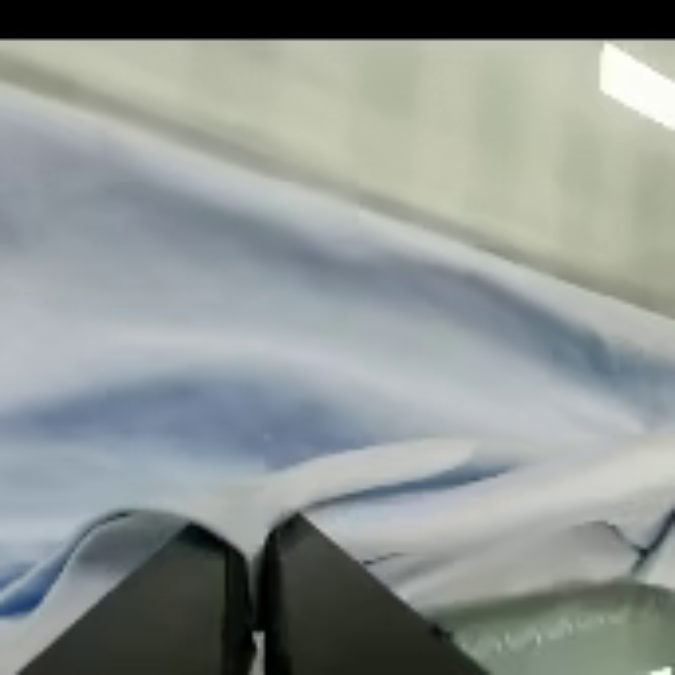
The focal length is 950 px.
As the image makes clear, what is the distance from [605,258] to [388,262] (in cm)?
19.1

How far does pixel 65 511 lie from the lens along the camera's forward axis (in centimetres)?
27.6

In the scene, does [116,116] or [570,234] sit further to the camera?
[570,234]

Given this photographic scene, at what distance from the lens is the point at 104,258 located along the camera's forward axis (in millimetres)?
291

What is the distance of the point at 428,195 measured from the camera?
408 millimetres

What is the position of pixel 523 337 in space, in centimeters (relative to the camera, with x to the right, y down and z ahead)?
(8.6, 0.0, 44.9)

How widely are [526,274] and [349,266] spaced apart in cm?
11.4

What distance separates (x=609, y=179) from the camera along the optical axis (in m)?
0.53

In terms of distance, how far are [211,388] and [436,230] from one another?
14.2cm

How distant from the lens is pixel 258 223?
32.8 cm

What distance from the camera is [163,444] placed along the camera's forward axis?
30.6 centimetres

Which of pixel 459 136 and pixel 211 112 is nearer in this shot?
pixel 211 112

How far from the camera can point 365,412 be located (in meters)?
0.37

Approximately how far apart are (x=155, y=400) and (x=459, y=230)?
0.589 ft

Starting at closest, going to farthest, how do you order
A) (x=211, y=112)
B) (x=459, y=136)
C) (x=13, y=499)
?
(x=13, y=499) < (x=211, y=112) < (x=459, y=136)

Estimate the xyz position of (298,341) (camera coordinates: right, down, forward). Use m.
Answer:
(-0.014, 0.001, 0.348)

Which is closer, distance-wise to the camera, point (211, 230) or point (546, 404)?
point (211, 230)

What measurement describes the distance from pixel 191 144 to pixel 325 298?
0.08 m

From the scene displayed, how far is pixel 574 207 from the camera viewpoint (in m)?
0.50

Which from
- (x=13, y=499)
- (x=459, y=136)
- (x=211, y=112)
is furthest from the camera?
(x=459, y=136)

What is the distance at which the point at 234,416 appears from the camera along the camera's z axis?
0.33 meters

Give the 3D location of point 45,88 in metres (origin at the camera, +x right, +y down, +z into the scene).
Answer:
(-0.084, -0.072, 0.273)

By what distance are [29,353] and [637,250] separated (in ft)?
1.27
